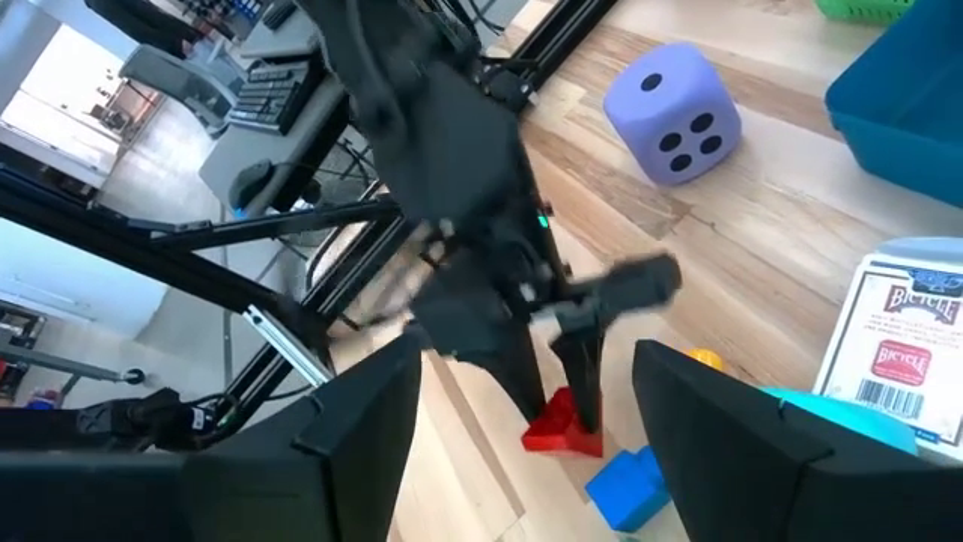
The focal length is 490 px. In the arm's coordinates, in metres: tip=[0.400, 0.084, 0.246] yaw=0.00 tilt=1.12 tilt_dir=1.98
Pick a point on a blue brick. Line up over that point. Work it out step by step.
Blue brick: at (626, 487)
Spot straight below the gripper: (793, 511)
Gap right in the image ≈ -0.082 m
Gap up in the image ≈ 0.018 m
Image right, in the arm's axes = (cos(yaw), sin(yaw)) = (cos(0.00), sin(0.00)) = (1.000, 0.000)
Image up, in the arm's axes = (-sin(yaw), cos(yaw)) = (0.000, 1.000)
Move = gap right · image right + gap up · image up = -0.082 · (1.000, 0.000) + 0.018 · (0.000, 1.000) = (-0.082, 0.018) m
Target = tip + move = (0.400, 0.084) + (-0.082, 0.018) = (0.318, 0.102) m
Length of the move = √((-0.082)² + 0.018²) = 0.084 m
Lined up to begin with (within 0.02 m)? 0.084 ≥ 0.02, so no
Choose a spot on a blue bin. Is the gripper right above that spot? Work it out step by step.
Blue bin: at (894, 97)
Spot straight below the gripper: (793, 511)
Gap right in the image ≈ 0.139 m
Gap up in the image ≈ 0.229 m
Image right, in the arm's axes = (cos(yaw), sin(yaw)) = (cos(0.00), sin(0.00)) = (1.000, 0.000)
Image up, in the arm's axes = (-sin(yaw), cos(yaw)) = (0.000, 1.000)
Move = gap right · image right + gap up · image up = 0.139 · (1.000, 0.000) + 0.229 · (0.000, 1.000) = (0.139, 0.229) m
Target = tip + move = (0.400, 0.084) + (0.139, 0.229) = (0.539, 0.313) m
Length of the move = √(0.139² + 0.229²) = 0.268 m
Lined up (within 0.02 m)? 0.268 ≥ 0.02, so no
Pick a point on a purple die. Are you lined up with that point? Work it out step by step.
Purple die: at (670, 107)
Spot straight below the gripper: (793, 511)
Gap right in the image ≈ 0.019 m (measured in the arm's xy plane; from this camera angle, the point appears left of the landing spot)
Gap up in the image ≈ 0.255 m
Image right, in the arm's axes = (cos(yaw), sin(yaw)) = (cos(0.00), sin(0.00)) = (1.000, 0.000)
Image up, in the arm's axes = (-sin(yaw), cos(yaw)) = (0.000, 1.000)
Move = gap right · image right + gap up · image up = 0.019 · (1.000, 0.000) + 0.255 · (0.000, 1.000) = (0.019, 0.255) m
Target = tip + move = (0.400, 0.084) + (0.019, 0.255) = (0.419, 0.339) m
Length of the move = √(0.019² + 0.255²) = 0.256 m
Lined up (within 0.02 m)? 0.256 ≥ 0.02, so no
